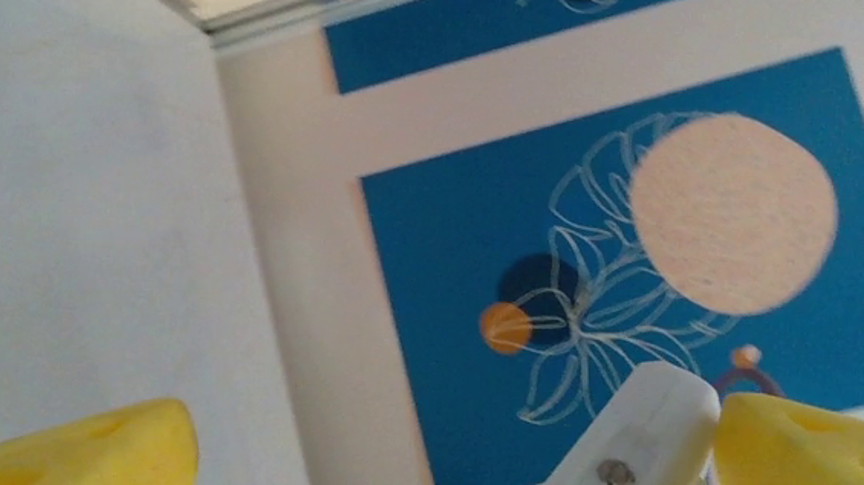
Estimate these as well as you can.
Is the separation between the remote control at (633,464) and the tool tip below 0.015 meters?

No

